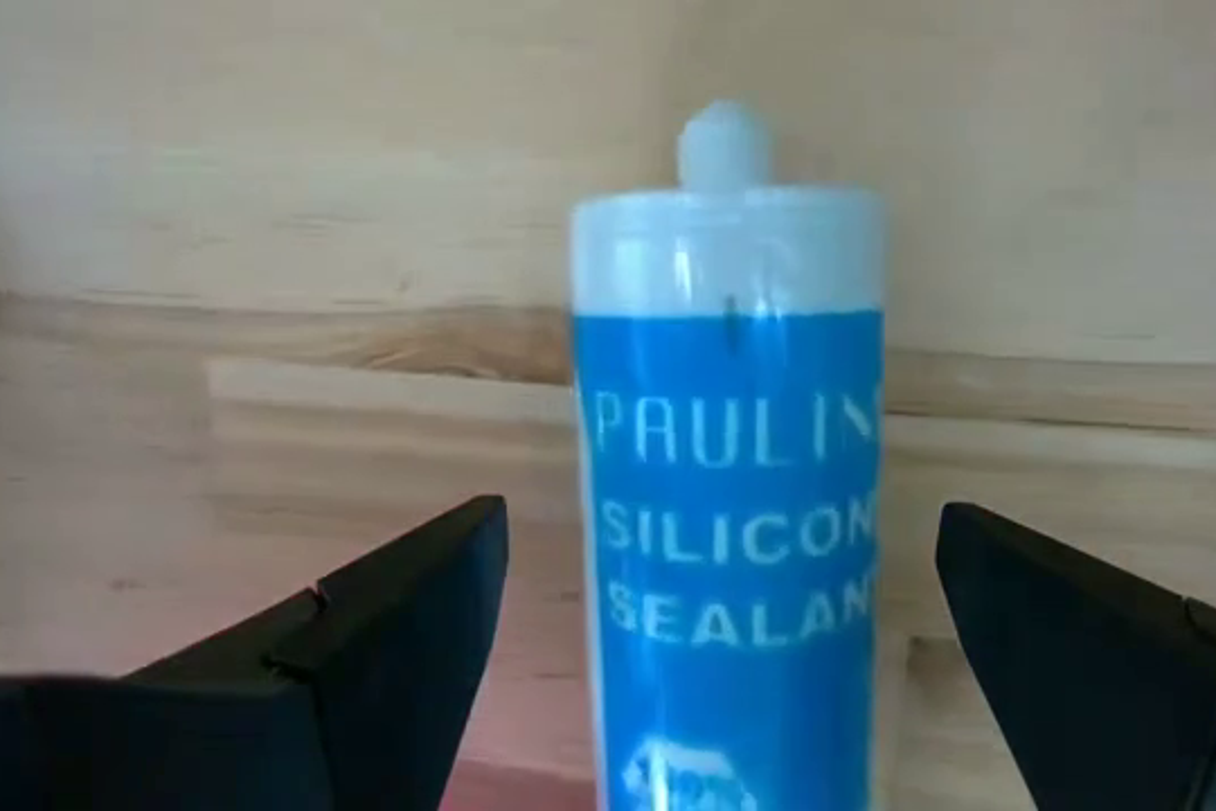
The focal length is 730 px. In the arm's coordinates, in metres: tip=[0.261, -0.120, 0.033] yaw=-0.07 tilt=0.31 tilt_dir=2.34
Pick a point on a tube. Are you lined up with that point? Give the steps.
Tube: pixel (732, 496)
Spot straight below the gripper: (741, 539)
Error right in the picture ≈ 0.001 m
Error up in the picture ≈ 0.009 m
Picture right, in the arm's axes = (cos(yaw), sin(yaw)) = (cos(-0.07), sin(-0.07)) = (0.998, -0.070)
Picture up, in the arm's axes = (-sin(yaw), cos(yaw)) = (0.070, 0.998)
Move = error right × picture right + error up × picture up = 0.001 × (0.998, -0.070) + 0.009 × (0.070, 0.998) = (0.002, 0.009) m
New position = tip + move = (0.261, -0.120) + (0.002, 0.009) = (0.263, -0.111) m
Distance to move = √(0.002² + 0.009²) = 0.009 m
Lined up (within 0.02 m)? 0.009 < 0.02, so yes
